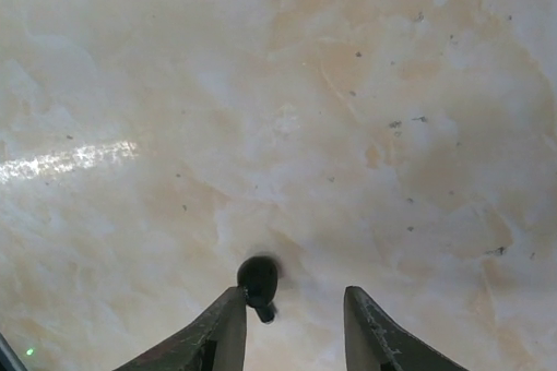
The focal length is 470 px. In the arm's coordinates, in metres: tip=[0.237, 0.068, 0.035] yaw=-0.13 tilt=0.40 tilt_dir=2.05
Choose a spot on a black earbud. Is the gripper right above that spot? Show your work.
Black earbud: at (257, 275)
Going straight down, the gripper lands at: (311, 256)
Error right in the image ≈ -0.019 m
Error up in the image ≈ -0.008 m
Image right, in the arm's axes = (cos(yaw), sin(yaw)) = (cos(-0.13), sin(-0.13)) = (0.992, -0.130)
Image up, in the arm's axes = (-sin(yaw), cos(yaw)) = (0.130, 0.992)
Move = error right * image right + error up * image up = -0.019 * (0.992, -0.130) + (-0.008) * (0.130, 0.992) = (-0.020, -0.005) m
Target = tip + move = (0.237, 0.068) + (-0.020, -0.005) = (0.217, 0.063) m
Distance to move = sqrt((-0.020)^2 + (-0.005)^2) = 0.021 m
Lined up (within 0.02 m)? 0.021 >= 0.02, so no
